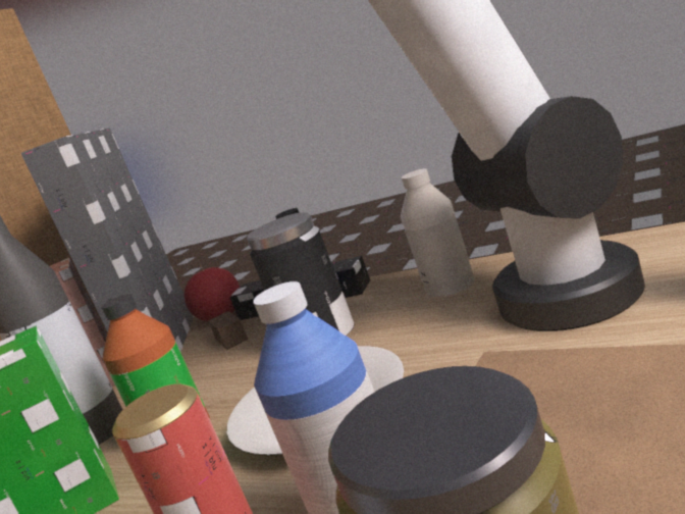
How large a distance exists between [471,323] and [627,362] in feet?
0.773

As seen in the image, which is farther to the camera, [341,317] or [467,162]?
[341,317]

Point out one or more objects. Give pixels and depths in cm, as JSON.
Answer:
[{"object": "bottle", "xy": [306, 389], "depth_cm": 36.4}, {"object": "jar", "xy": [302, 263], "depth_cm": 66.9}]

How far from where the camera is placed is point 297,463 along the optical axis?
1.268 ft

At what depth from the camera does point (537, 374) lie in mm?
434

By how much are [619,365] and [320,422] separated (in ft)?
0.644

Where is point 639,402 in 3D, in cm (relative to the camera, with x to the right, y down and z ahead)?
(17.1, 8.4, 37.2)

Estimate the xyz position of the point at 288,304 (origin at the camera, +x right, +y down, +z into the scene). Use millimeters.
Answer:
(-32, 28, 372)

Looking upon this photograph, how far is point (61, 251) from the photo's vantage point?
38.19 inches

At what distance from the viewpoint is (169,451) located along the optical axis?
0.353 metres

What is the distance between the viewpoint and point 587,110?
0.530 metres

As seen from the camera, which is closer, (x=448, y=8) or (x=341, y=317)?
(x=448, y=8)

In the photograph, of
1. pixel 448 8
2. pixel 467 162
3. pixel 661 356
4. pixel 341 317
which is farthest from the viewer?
pixel 341 317

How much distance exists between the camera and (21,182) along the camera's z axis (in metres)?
0.930

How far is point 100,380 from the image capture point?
26.73 inches

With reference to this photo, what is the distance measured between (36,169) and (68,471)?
0.360 m

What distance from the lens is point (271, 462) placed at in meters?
0.525

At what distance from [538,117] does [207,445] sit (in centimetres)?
35.6
